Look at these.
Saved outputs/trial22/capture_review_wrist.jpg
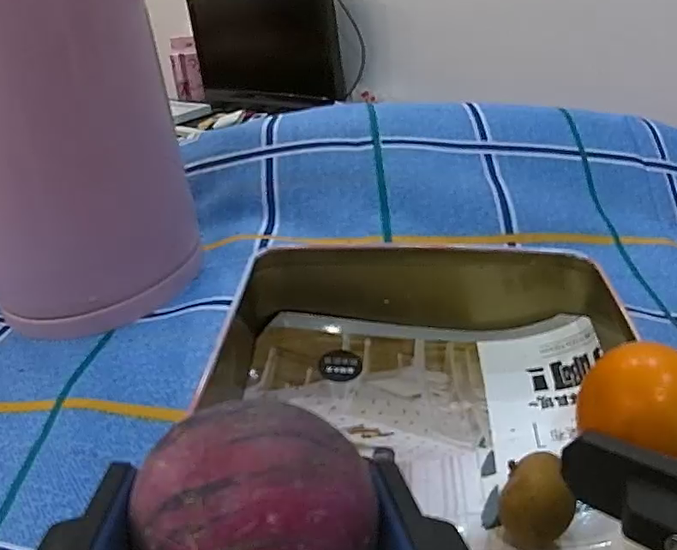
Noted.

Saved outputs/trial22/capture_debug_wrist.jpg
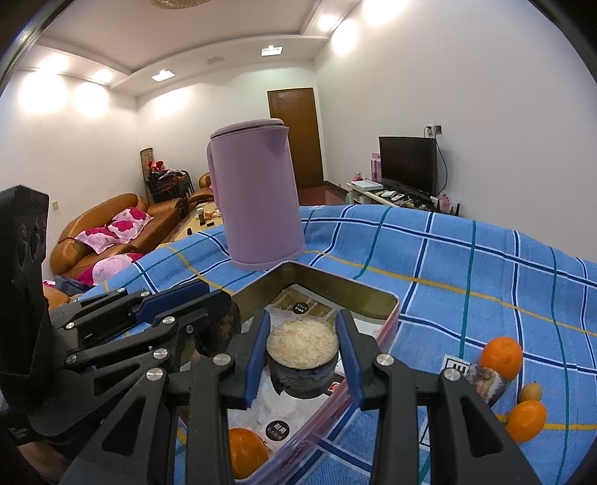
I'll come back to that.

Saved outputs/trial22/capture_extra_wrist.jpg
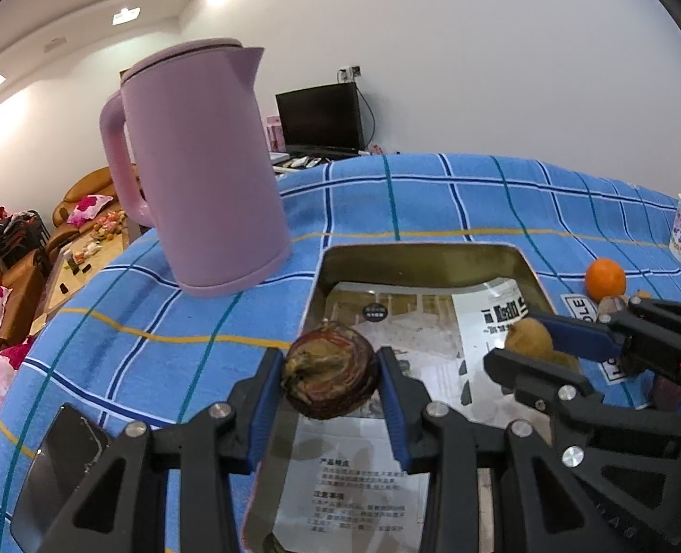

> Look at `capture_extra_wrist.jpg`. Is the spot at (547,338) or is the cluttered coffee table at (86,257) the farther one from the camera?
The cluttered coffee table at (86,257).
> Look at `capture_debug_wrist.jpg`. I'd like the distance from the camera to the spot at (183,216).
3114 mm.
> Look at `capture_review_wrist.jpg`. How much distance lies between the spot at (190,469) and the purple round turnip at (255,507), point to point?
14 mm.
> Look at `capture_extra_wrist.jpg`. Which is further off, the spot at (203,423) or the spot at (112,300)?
The spot at (112,300).
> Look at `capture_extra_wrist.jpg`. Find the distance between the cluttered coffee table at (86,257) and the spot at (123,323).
1605 mm.
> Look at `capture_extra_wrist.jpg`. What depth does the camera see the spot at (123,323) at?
218 mm.
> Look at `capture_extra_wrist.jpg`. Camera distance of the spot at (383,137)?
1633 mm.
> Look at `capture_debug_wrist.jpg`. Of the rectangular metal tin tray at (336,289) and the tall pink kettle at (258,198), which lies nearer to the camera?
The rectangular metal tin tray.
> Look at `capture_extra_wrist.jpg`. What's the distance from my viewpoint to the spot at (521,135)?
1054 mm.
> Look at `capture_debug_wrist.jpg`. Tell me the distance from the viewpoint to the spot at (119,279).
326 mm.
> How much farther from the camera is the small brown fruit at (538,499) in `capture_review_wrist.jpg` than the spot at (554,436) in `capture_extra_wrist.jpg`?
74 mm.
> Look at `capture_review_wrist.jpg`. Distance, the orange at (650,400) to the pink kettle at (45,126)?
254 mm.
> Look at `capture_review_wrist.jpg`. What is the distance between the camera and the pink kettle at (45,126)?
212 mm.
